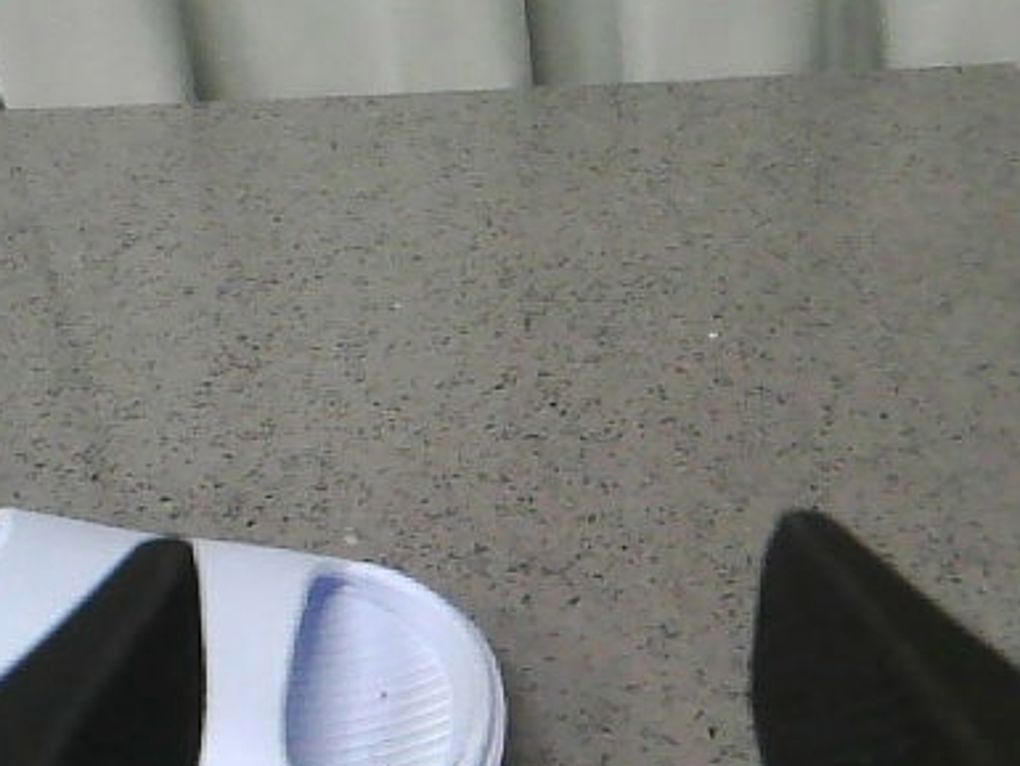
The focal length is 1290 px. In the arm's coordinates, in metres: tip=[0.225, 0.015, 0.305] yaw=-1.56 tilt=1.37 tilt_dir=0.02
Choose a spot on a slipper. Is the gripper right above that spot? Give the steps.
Slipper: at (353, 693)
Where the gripper would land: below the picture
Error right in the picture ≈ -0.048 m
Error up in the picture ≈ 0.135 m
Picture right, in the arm's axes = (cos(yaw), sin(yaw)) = (cos(-1.56), sin(-1.56)) = (0.011, -1.000)
Picture up, in the arm's axes = (-sin(yaw), cos(yaw)) = (1.000, 0.011)
Move = error right × picture right + error up × picture up = -0.048 × (0.011, -1.000) + 0.135 × (1.000, 0.011) = (0.134, 0.049) m
New position = tip + move = (0.225, 0.015) + (0.134, 0.049) = (0.359, 0.064) m
Distance to move = √(0.134² + 0.049²) = 0.143 m
Lined up (within 0.02 m)? 0.143 ≥ 0.02, so no
